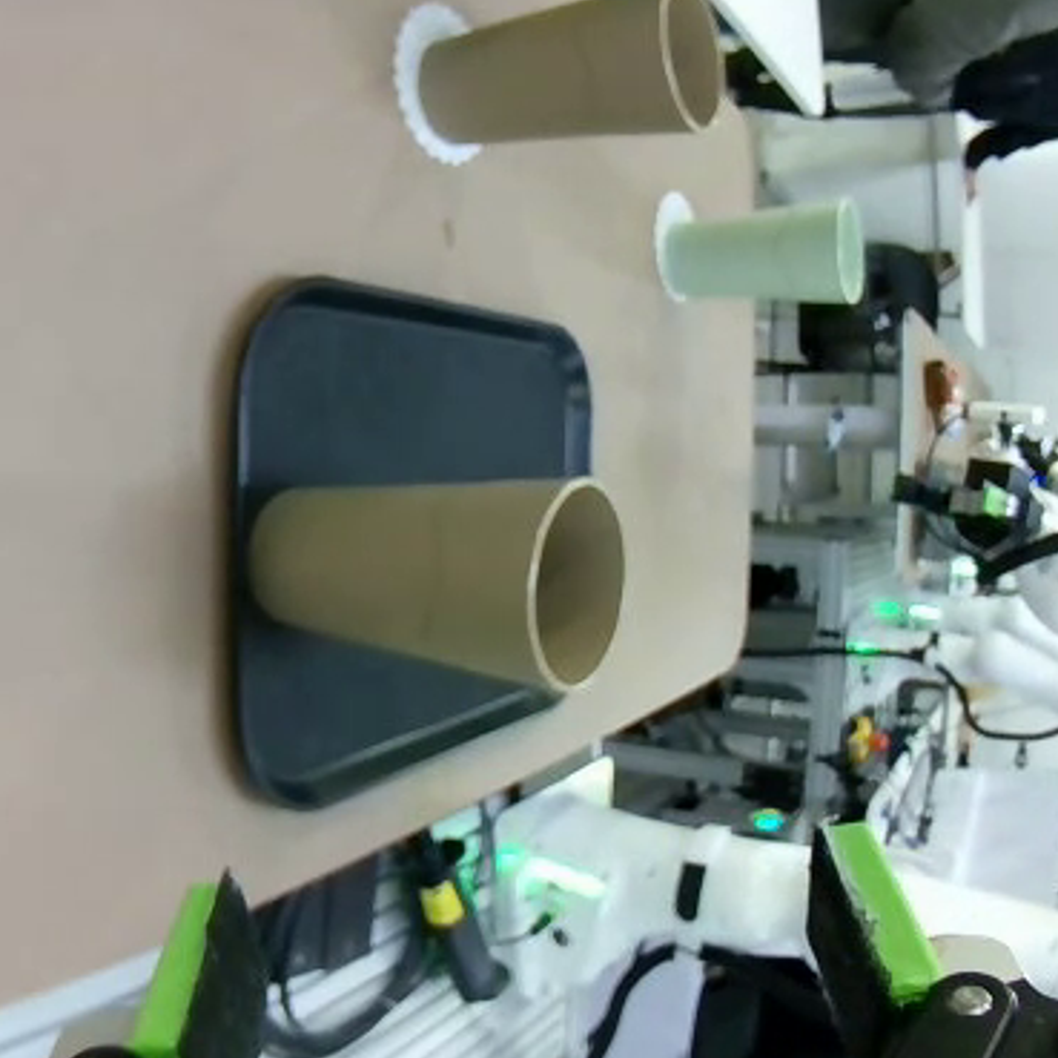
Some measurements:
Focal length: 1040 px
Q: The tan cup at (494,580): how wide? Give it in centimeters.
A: About 7.1cm.
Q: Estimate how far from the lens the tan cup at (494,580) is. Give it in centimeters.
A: About 38.7cm.
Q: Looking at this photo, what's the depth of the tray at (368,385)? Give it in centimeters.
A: About 54.4cm.
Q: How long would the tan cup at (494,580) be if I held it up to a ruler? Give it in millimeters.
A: About 166mm.
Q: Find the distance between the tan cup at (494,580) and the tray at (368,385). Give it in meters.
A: About 0.191m.
